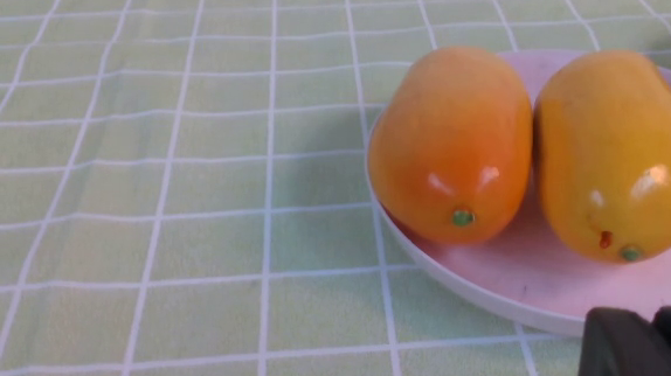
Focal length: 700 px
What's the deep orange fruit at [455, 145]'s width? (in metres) 0.07 m
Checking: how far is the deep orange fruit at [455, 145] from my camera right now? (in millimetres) 256 mm
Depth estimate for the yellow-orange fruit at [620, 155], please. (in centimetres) 25 cm
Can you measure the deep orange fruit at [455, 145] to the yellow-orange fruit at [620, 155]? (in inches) 2 in
